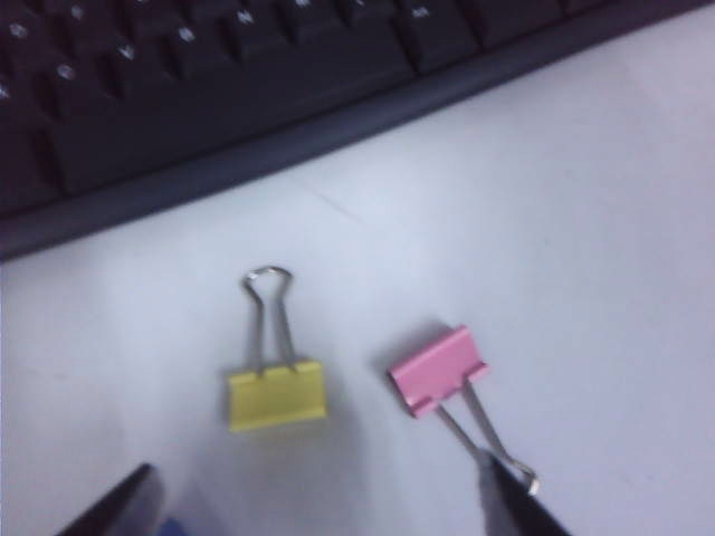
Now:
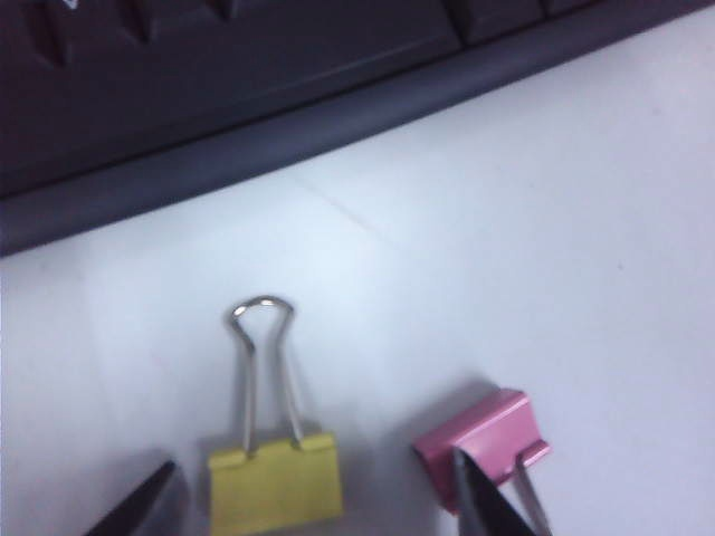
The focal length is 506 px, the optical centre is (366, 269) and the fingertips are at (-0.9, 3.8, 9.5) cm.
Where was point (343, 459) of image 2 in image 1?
[328, 378]
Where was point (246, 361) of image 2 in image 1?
[256, 313]
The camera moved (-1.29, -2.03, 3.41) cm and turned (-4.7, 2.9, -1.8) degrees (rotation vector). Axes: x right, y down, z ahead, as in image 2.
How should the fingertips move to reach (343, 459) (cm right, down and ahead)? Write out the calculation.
In image 1: (328, 378)
Lens distortion: small
With the camera's turn undone = (328, 378) rotated by (4.7, -2.9, 1.8) degrees = (300, 334)
Disparity in y = 334 - 459 = -125 px
Pixels from centre = 334 - 269 = 65 px
Depth = (focal length * move down - pixels from centre * move ahead) / disparity = (506 * (-2.03) - 65 * 3.41) / (-125) = (-1027.18 - 221.65) / (-125) = -1248.83 / (-125) = 10.0 cm
Right of the camera = (x - centre x) * depth / focal length = (343 - 366) * 10.0 / 506 = -0.5 cm
Down from the camera = (y - centre y) * depth / focal length = (459 - 269) * 10.0 / 506 = 3.8 cm
Offset = (right, down, depth) - fingertips = (-0.5, 3.8, 10.0) - (-0.9, 3.8, 9.5) = (0.4, 0.0, 0.5) cm
Is that point where the fingertips would close? yes
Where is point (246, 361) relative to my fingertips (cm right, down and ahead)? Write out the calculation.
In image 1: (256, 313)
Lens distortion: small
With the camera's turn undone = (256, 313) rotated by (4.7, -2.9, 1.8) degrees = (229, 268)
Disparity in y = 268 - 361 = -93 px
Pixels from centre = 268 - 269 = -1 px
Depth = (focal length * move down - pixels from centre * move ahead) / disparity = (506 * (-2.03) - (-1) * 3.41) / (-93) = (-1027.18 - (-3.41)) / (-93) = -1023.77 / (-93) = 11.0 cm
Right of the camera = (x - centre x) * depth / focal length = (246 - 366) * 11.0 / 506 = -2.6 cm
Down from the camera = (y - centre y) * depth / focal length = (361 - 269) * 11.0 / 506 = 2.0 cm
Offset = (right, down, depth) - fingertips = (-2.6, 2.0, 11.0) - (-0.9, 3.8, 9.5) = (-1.7, -1.8, 1.5) cm
Is that point where the fingertips would close? no
